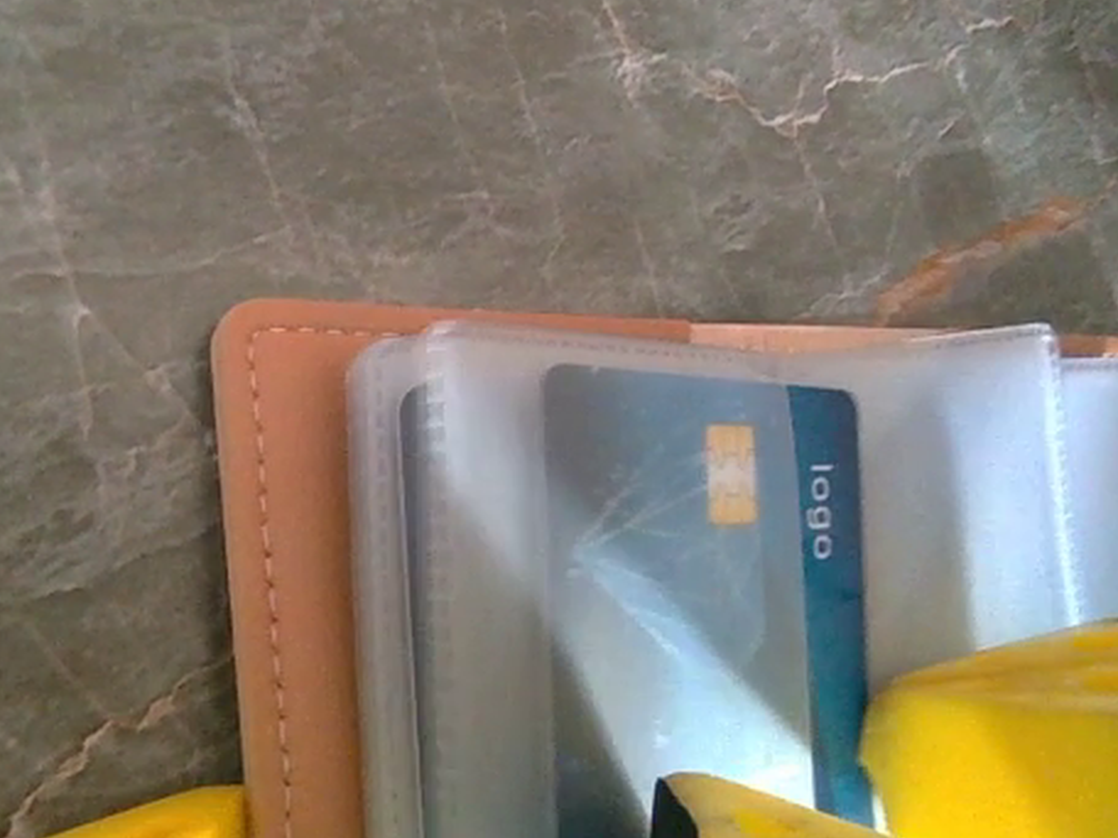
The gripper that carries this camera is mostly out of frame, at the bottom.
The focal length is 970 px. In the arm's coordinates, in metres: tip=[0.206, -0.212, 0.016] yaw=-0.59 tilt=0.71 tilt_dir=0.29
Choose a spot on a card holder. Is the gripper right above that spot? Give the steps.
Card holder: pixel (283, 618)
Going straight down, the gripper lands at: (466, 829)
Offset right in the image ≈ -0.017 m
Offset up in the image ≈ 0.021 m
Image right, in the arm's axes = (cos(yaw), sin(yaw)) = (cos(-0.59), sin(-0.59)) = (0.831, -0.556)
Image up, in the arm's axes = (-sin(yaw), cos(yaw)) = (0.556, 0.831)
Move = offset right × image right + offset up × image up = -0.017 × (0.831, -0.556) + 0.021 × (0.556, 0.831) = (-0.002, 0.027) m
Target = tip + move = (0.206, -0.212) + (-0.002, 0.027) = (0.204, -0.185) m
Distance to move = √((-0.002)² + 0.027²) = 0.027 m
Lined up (within 0.02 m)? 0.027 ≥ 0.02, so no
